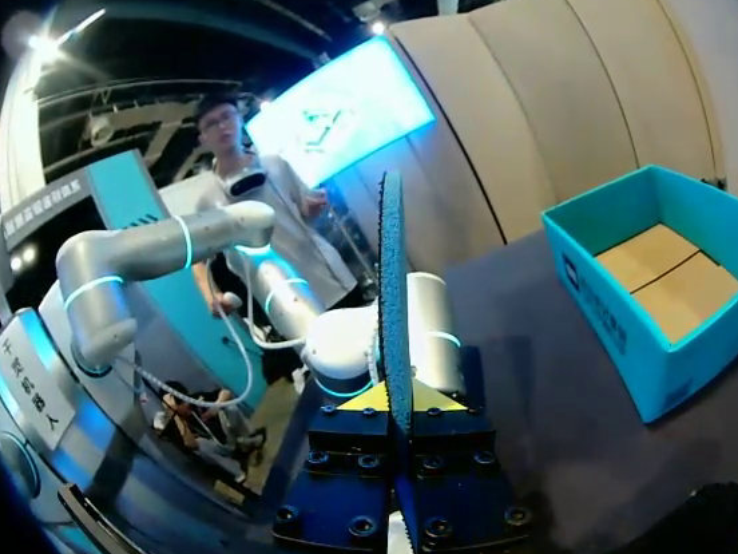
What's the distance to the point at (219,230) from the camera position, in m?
Looks like 0.500 meters.

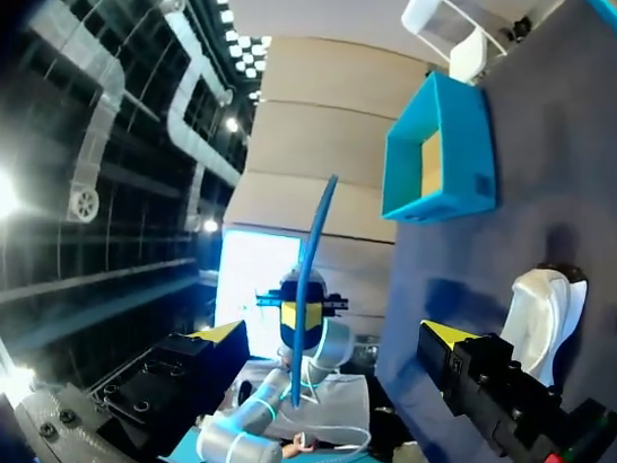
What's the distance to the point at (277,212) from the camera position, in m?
Looks like 2.076 meters.

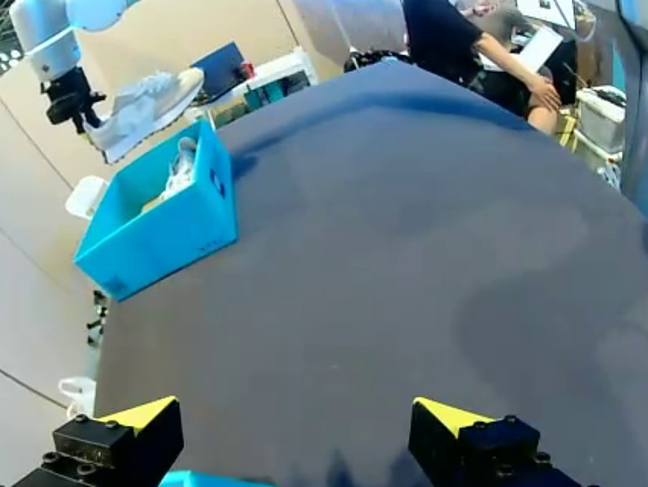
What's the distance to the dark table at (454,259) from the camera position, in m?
Looks like 0.395 meters.

